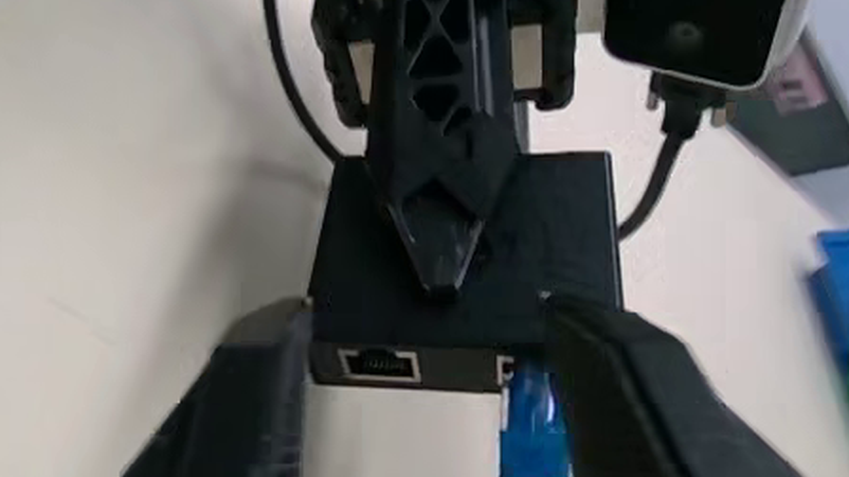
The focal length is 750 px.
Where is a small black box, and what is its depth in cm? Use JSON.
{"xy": [381, 335], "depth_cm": 13.5}
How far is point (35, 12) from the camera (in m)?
0.266
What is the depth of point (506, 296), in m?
0.136
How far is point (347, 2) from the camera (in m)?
0.172
